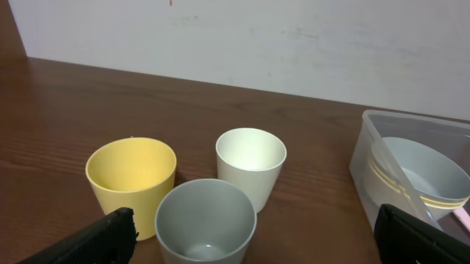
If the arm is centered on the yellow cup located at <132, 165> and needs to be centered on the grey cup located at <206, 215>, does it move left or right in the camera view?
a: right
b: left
a: right
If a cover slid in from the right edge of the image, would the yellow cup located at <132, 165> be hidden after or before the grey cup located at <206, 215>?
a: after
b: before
a: after
